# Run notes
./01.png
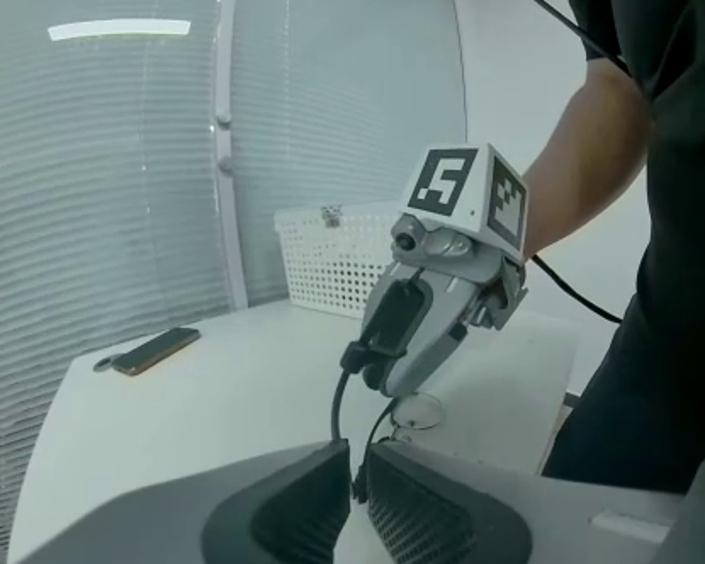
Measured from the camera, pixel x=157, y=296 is 486 mm away.
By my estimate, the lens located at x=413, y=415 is 224 mm from the camera.
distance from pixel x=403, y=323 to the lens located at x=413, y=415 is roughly 94 mm
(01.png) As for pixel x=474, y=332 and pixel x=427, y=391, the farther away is pixel x=474, y=332.
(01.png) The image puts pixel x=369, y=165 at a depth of 809 mm.
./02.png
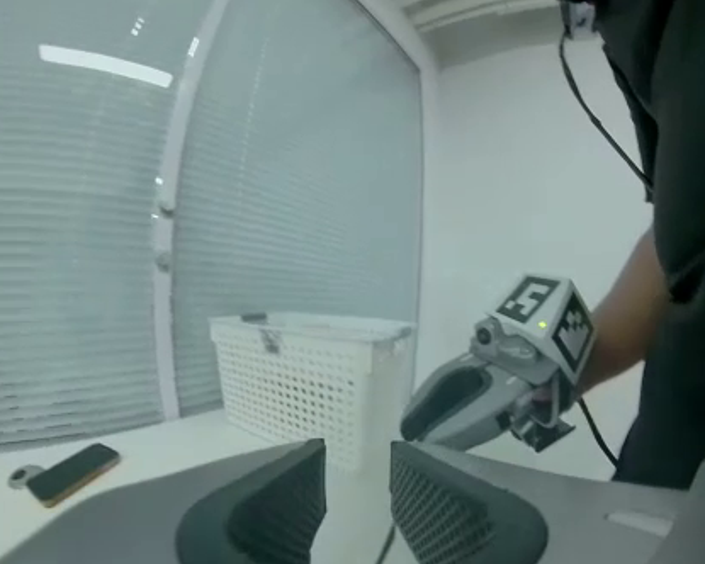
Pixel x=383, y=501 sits 261 mm from the camera.
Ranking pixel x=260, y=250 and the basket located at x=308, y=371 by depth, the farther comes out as pixel x=260, y=250.
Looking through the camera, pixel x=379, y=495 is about 274 mm away.
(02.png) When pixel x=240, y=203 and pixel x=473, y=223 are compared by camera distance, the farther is pixel x=473, y=223.
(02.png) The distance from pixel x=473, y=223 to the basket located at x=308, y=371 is 1136 mm.
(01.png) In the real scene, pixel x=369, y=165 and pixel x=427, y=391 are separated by 742 mm, point to point.
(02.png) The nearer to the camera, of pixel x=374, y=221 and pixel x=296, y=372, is pixel x=296, y=372.
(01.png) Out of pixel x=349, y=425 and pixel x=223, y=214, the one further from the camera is pixel x=223, y=214.
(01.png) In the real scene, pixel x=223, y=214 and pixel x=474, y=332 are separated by 568 mm, point to point.
